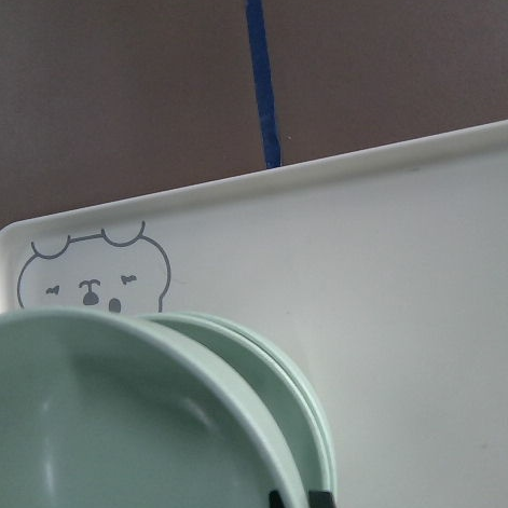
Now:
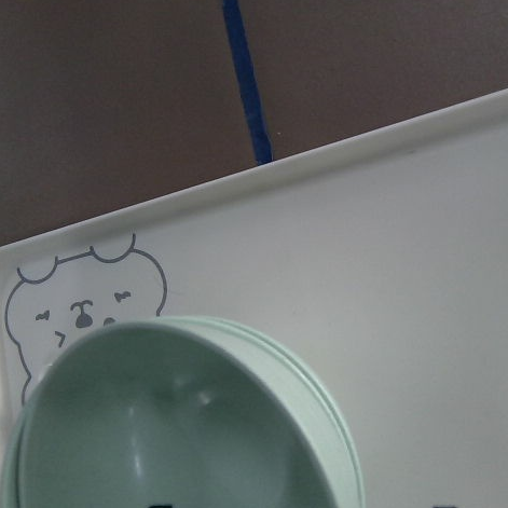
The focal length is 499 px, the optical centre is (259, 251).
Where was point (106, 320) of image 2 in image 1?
[111, 301]
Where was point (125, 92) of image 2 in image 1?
[145, 81]
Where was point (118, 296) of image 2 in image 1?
[124, 278]
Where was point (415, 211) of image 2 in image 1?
[412, 228]
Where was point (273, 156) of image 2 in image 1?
[282, 160]
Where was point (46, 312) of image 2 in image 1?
[56, 287]
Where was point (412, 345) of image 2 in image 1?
[396, 355]
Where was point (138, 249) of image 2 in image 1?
[146, 236]
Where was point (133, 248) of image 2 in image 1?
[141, 235]
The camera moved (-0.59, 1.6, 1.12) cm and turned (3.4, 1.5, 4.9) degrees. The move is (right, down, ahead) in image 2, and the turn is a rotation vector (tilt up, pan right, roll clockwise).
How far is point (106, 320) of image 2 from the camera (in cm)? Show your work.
Match in image 1: (111, 301)
Lens distortion: small
Without the rotation = (111, 301) rotated by (-3.4, -1.5, -4.9) degrees = (102, 345)
Parallax in y = 345 - 320 = 25 px
Pixels from centre = 345 - 251 = 94 px
Depth = (focal length * move down - pixels from centre * move ahead) / parallax = (499 * 1.6 - 94 * 1.12) / 25 = (798.4 - 105.28) / 25 = 693.12 / 25 = 27.7 cm
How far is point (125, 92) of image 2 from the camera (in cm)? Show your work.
Match in image 1: (145, 81)
Lens distortion: small
Without the rotation = (145, 81) rotated by (-3.4, -1.5, -4.9) degrees = (121, 123)
Parallax in y = 123 - 92 = 31 px
Pixels from centre = 123 - 251 = -128 px
Depth = (focal length * move down - pixels from centre * move ahead) / parallax = (499 * 1.6 - (-128) * 1.12) / 31 = (798.4 - (-143.36)) / 31 = 941.76 / 31 = 30.4 cm
